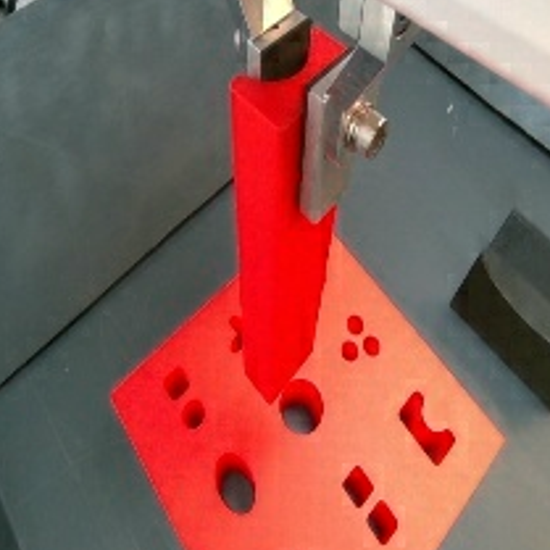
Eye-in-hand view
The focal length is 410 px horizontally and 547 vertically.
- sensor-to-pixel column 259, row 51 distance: 117 mm
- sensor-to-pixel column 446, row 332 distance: 420 mm
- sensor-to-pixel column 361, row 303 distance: 375 mm
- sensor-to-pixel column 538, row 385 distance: 389 mm
